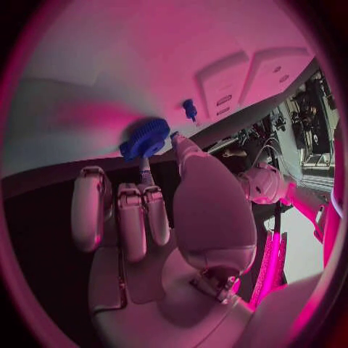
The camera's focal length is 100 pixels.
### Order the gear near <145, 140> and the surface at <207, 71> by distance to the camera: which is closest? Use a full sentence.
Of the gear near <145, 140> and the surface at <207, 71>, the camera is closer to the surface at <207, 71>.

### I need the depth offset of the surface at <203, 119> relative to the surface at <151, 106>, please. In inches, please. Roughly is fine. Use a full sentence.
The surface at <203, 119> is more remote from the camera than the surface at <151, 106> by 3 inches.

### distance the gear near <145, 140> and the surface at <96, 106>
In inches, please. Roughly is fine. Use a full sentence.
Going straight from the gear near <145, 140> to the surface at <96, 106> covers 3 inches.

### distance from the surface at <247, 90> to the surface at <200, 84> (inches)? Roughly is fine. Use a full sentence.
The distance separating the surface at <247, 90> and the surface at <200, 84> is roughly 4 inches.

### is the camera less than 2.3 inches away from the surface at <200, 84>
no

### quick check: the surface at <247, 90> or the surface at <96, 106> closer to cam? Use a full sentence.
Looking at the surface at <247, 90> and the surface at <96, 106>, what sits nearer the lens is the surface at <96, 106>.

